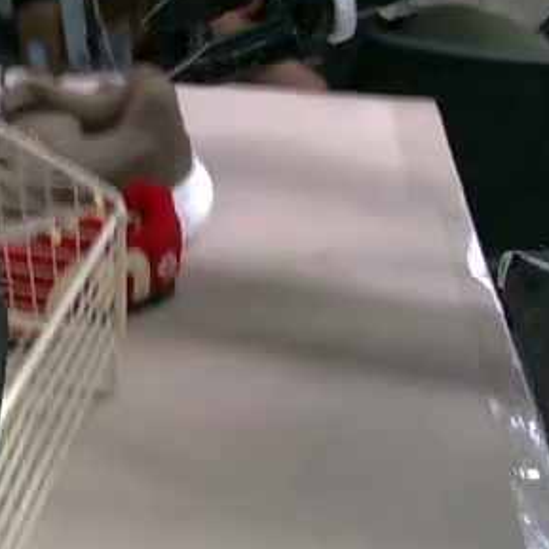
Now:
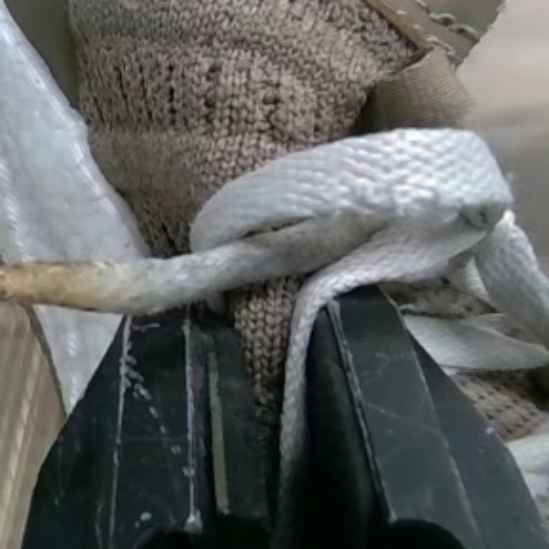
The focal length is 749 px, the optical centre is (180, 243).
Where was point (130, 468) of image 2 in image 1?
on the gripper
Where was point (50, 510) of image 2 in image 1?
on the gripper
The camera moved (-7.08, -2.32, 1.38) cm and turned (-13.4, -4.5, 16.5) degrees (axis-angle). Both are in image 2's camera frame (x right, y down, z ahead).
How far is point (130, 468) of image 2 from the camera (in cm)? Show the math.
Same point in image 1: it moves with the camera, so can't triangulate
Estimated depth ≈ 6.1 cm
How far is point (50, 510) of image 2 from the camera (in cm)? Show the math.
Same point in image 1: it moves with the camera, so can't triangulate
Estimated depth ≈ 6.2 cm
